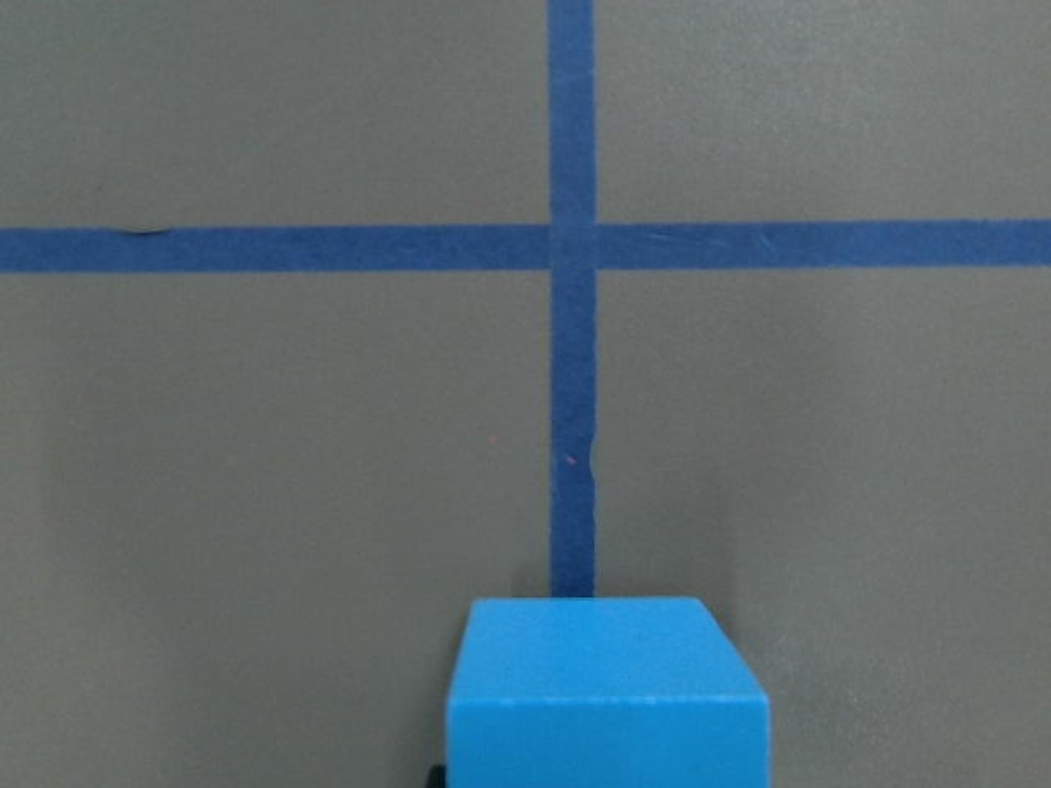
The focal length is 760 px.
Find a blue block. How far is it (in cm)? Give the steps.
Position in the image: (578, 693)
Edges: (450, 692), (764, 692)
Size in the image = 764 − 450 = 314 px
True size ≈ 4.8 cm
Distance from the camera = focal length × true size / size in the image = 760 × 4.8 / 314 = 11.6 cm
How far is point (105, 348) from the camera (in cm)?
17.3
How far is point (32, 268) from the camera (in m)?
0.17
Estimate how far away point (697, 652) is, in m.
0.13
